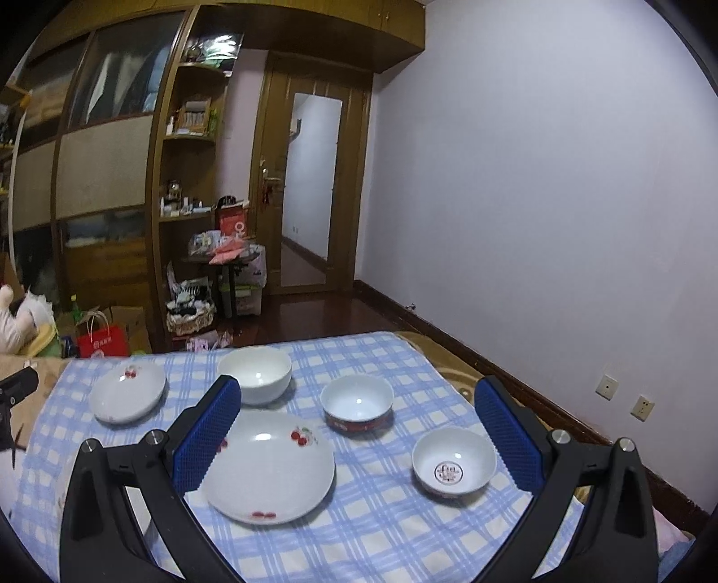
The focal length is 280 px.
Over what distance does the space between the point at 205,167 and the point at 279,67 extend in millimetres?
1061

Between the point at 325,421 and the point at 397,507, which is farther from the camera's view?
the point at 325,421

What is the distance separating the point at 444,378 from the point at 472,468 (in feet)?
0.85

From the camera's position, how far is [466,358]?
143.0 cm

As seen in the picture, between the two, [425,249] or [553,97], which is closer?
[553,97]

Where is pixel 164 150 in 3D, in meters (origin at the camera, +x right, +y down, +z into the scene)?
(-1.026, -0.780, 1.043)

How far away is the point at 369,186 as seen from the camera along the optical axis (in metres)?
2.20

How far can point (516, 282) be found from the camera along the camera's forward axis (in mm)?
1138

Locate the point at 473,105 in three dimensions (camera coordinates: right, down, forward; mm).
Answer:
(631, -1059, 1157)

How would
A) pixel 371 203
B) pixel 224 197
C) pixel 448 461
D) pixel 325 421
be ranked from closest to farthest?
pixel 448 461 → pixel 325 421 → pixel 224 197 → pixel 371 203

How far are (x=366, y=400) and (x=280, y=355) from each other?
0.593 feet

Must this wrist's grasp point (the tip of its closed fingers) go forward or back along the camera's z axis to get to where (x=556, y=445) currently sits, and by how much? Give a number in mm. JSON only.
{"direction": "back", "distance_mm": 74}

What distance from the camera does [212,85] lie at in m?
1.11

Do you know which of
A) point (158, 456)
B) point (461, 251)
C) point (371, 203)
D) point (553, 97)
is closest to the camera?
point (158, 456)

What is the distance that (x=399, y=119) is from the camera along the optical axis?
1.74m

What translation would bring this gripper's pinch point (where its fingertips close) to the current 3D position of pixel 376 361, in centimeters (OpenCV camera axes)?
(3.8, 10.1, 45.8)

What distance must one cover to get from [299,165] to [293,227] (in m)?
0.50

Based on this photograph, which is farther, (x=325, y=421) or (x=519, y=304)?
(x=519, y=304)

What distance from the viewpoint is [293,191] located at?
2007 mm

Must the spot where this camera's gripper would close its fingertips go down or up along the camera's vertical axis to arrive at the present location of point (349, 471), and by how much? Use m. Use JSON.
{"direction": "down", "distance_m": 0.192}

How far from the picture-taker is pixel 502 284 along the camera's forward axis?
1.21 m

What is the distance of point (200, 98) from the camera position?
3.634 feet

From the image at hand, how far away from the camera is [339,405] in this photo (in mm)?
433

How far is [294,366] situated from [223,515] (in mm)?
347

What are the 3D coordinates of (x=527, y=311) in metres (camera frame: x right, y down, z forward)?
(0.771, 0.060, 1.093)

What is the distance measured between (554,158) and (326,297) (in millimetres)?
1919

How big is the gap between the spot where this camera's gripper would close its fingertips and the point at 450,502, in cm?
28.7
